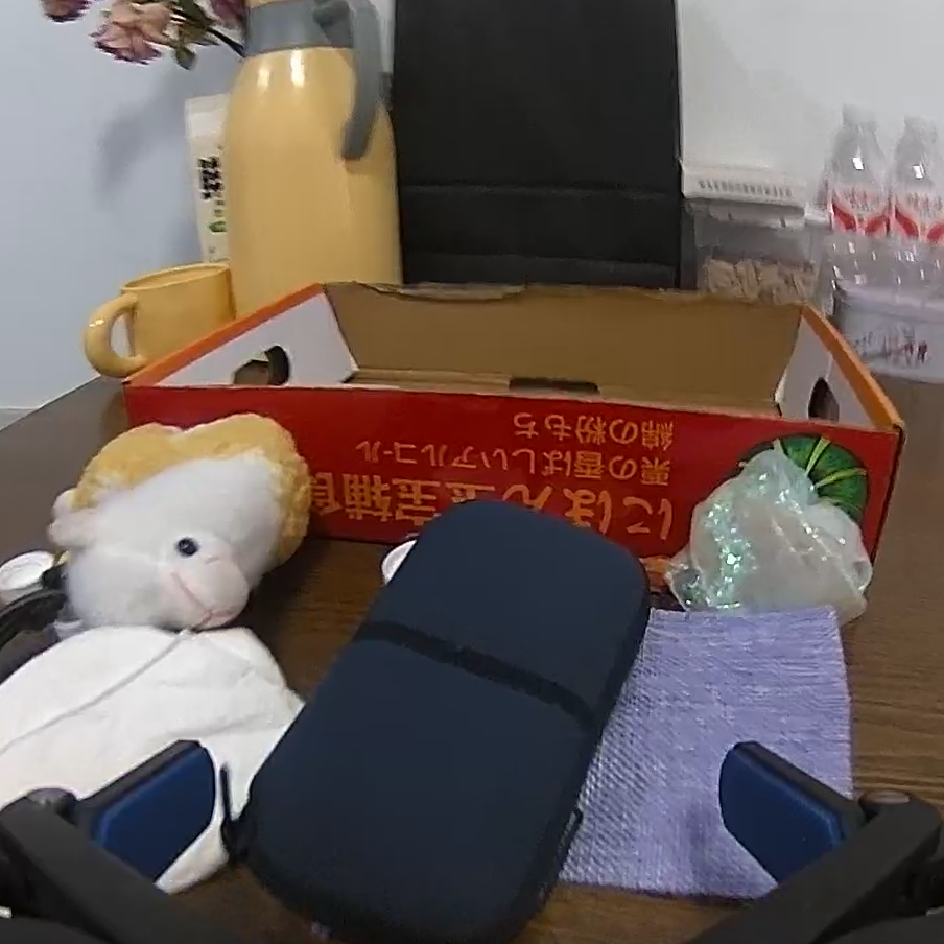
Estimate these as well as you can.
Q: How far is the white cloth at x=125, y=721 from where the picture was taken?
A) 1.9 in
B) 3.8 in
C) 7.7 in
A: C
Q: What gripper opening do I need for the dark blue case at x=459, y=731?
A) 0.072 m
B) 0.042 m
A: A
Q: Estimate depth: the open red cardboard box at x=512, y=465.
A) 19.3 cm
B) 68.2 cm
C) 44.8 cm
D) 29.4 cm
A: D
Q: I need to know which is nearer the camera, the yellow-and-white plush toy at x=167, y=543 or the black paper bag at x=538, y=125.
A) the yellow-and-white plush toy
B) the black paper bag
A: A
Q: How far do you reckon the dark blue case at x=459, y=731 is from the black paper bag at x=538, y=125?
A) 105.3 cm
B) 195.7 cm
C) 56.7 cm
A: C
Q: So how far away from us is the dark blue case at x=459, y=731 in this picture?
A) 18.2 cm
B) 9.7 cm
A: A
